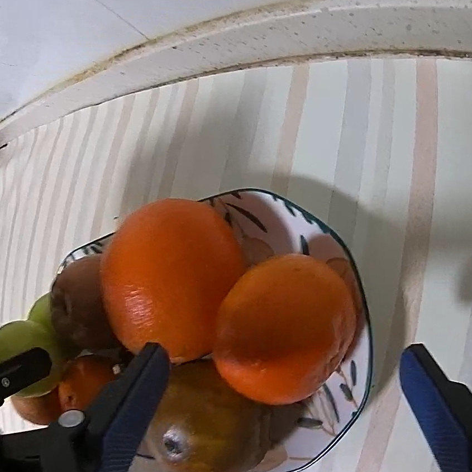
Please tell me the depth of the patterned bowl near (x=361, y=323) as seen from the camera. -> 15.2 centimeters
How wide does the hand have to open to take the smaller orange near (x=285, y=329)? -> 6.2 centimeters
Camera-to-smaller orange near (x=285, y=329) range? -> 12.0 centimeters
